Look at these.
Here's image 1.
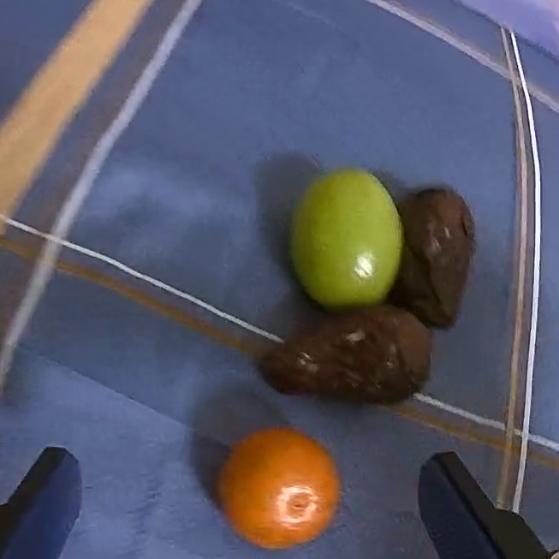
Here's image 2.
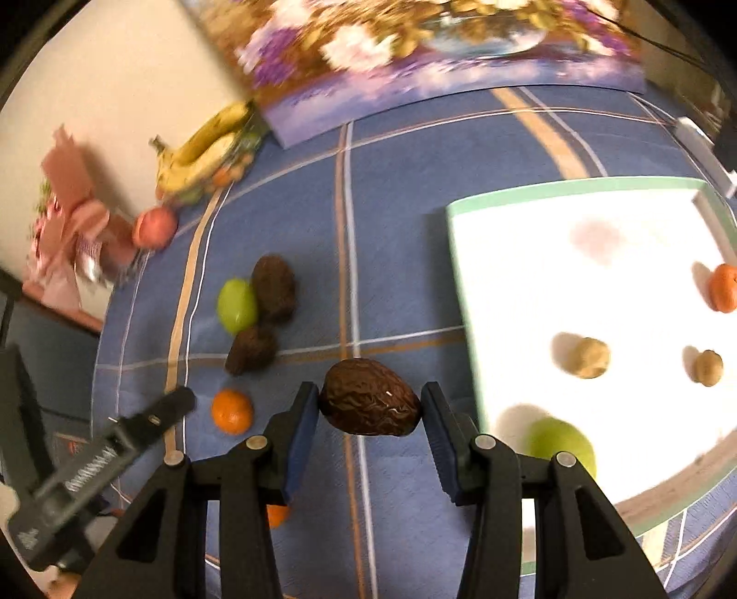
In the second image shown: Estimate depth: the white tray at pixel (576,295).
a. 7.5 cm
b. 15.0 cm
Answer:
b
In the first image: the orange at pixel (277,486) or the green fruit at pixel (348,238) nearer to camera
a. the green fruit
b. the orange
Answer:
b
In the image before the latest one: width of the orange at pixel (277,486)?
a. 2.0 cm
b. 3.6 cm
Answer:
b
